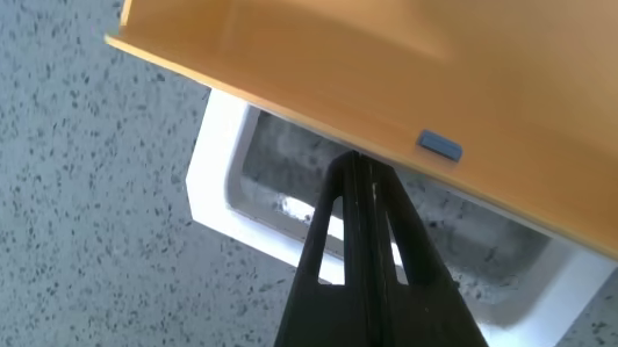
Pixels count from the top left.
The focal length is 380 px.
1. What's the front-to-back distance from the white handle seen at 212,190 to the spot at 252,341, relative to the camera?
(A) 4.1 cm (B) 2.9 cm
A
2. How far away from the viewer does the spot at 73,179 sit?
(A) 8.7 cm (B) 30.0 cm (C) 13.1 cm (D) 19.8 cm
D
3. Now determine: the spot at 567,261 or the spot at 447,235, which is farther from the camera?
(A) the spot at 447,235 (B) the spot at 567,261
A
4. Please compute the straight-line distance between the spot at 267,60 and the white handle seen at 212,190.
(A) 5.8 cm (B) 4.0 cm
A
5. How far away does the spot at 496,135 sit from the point where this was shot?
(A) 33.2 cm (B) 21.7 cm (C) 14.2 cm (D) 9.3 cm
C
6. So how far away from us is the spot at 267,60 in this picture?
(A) 15.6 cm (B) 8.2 cm (C) 29.8 cm
A
7. How far is the spot at 369,40 from where the picture was taken?
(A) 34.4 cm (B) 14.7 cm (C) 22.5 cm (D) 52.8 cm
B
